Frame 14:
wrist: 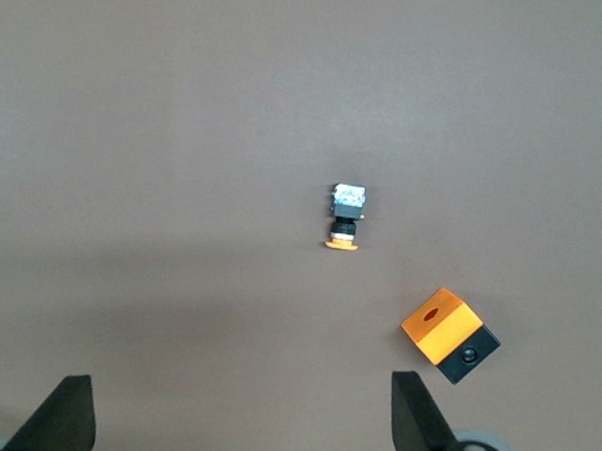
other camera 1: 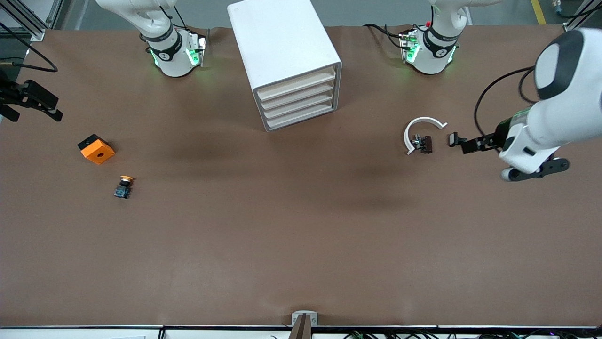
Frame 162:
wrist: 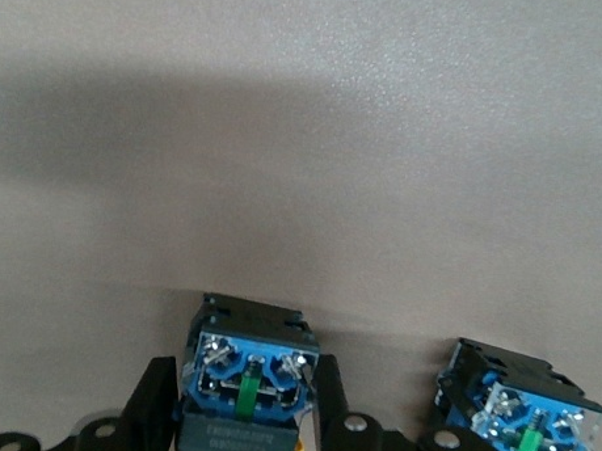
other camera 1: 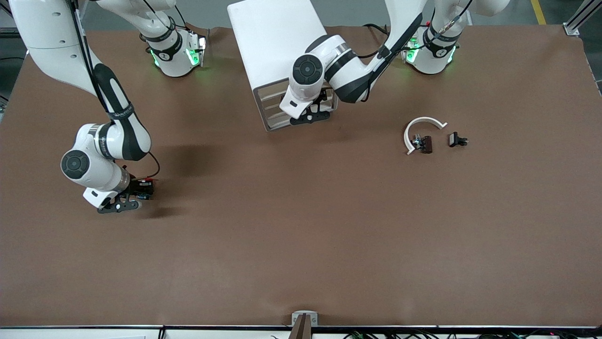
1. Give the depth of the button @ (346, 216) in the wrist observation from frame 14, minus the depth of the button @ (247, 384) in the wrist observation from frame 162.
46.5 cm
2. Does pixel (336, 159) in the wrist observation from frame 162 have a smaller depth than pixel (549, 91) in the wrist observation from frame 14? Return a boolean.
true
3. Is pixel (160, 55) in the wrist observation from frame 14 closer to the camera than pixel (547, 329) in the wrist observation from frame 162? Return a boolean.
false
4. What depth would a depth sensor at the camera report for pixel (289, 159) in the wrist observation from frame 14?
61.8 cm
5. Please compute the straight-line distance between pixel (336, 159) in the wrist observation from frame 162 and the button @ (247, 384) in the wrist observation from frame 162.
6.8 cm
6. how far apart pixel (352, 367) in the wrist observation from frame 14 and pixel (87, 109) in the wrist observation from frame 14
45.9 cm
